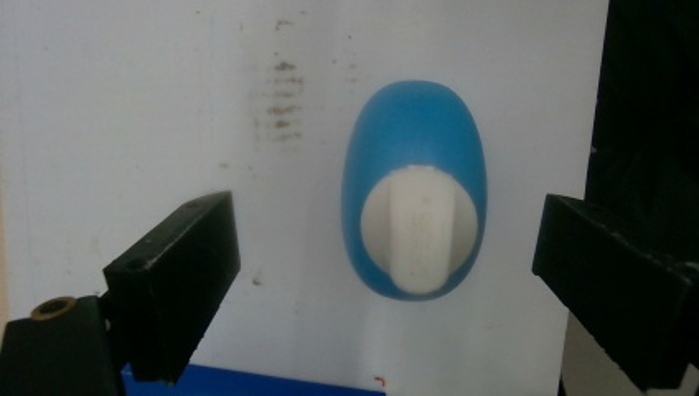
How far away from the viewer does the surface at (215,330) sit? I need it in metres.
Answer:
It's about 0.317 m away.
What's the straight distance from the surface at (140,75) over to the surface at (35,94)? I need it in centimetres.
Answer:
~10.1 cm
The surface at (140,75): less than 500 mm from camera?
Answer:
yes
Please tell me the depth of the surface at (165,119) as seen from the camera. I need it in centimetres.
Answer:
Roughly 30.0 cm from the viewpoint.
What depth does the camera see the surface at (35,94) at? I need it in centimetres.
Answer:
The camera is 31.1 cm from the surface at (35,94).
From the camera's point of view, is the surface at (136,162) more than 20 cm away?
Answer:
yes
